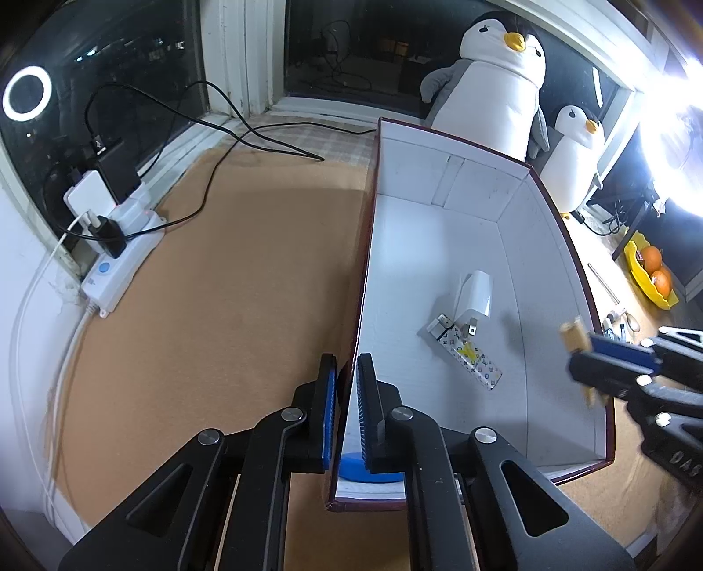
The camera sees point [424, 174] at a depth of 284 mm.
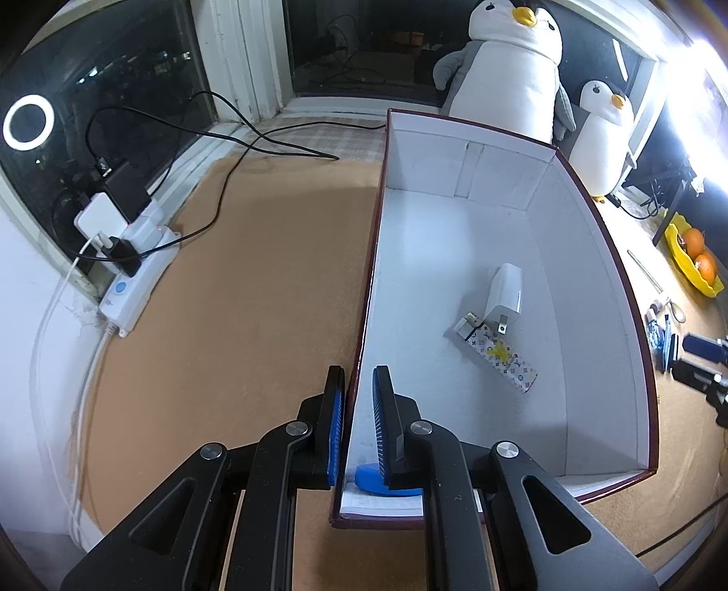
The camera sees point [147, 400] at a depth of 188 mm.
